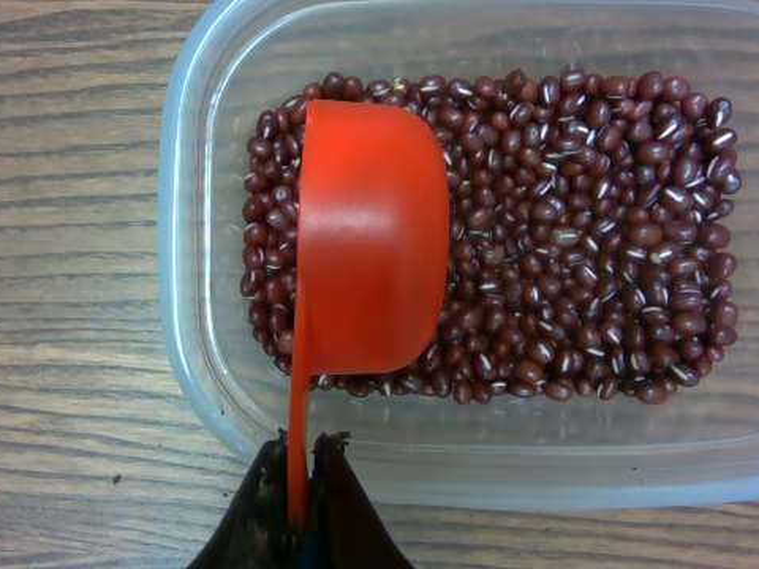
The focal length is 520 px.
Q: what move, relative to the hand itself, reaches the orange scoop located at (372, 223)
Reply in plain English.
A: 1.1 cm right, 4.2 cm up and 1.7 cm forward from the fingertips.
Q: From the camera, how far is the bowl located at (536, 452)? Reply in plain English.
A: It's about 17.6 cm away.
Q: Work out how far left or right the bowl located at (536, 452) is from the claw. Reply in plain English.
A: Maybe 7.7 cm right.
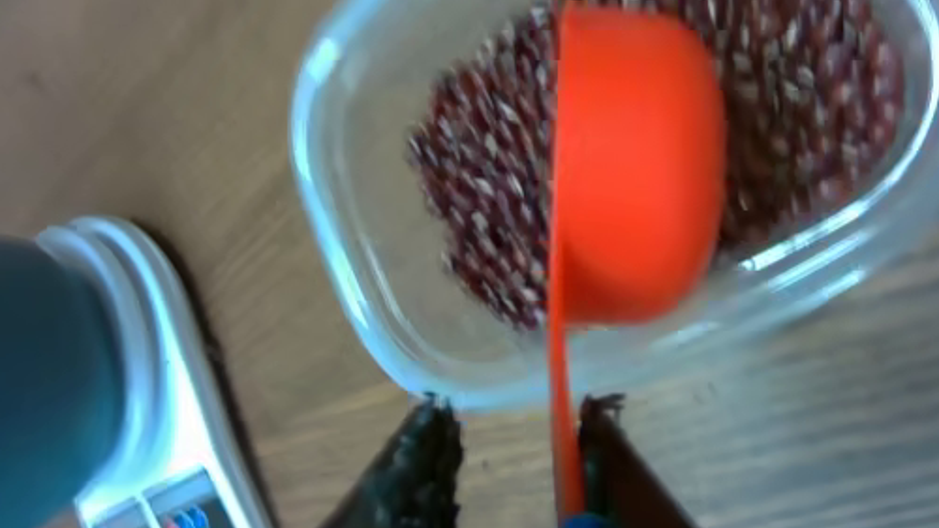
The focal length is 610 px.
Q: what move, relative to the hand itself, reaches the scale located at (166, 502)
Reply in plain English.
A: 19.2 cm left, 20.3 cm down and 15.7 cm forward from the fingertips.
Q: From the camera, how far is the orange scoop located at (630, 211)? Reply in plain English.
A: It's about 11.2 cm away.
Q: Work out how far left or right the orange scoop located at (630, 211) is from the claw. Reply in plain English.
A: Maybe 2.0 cm right.
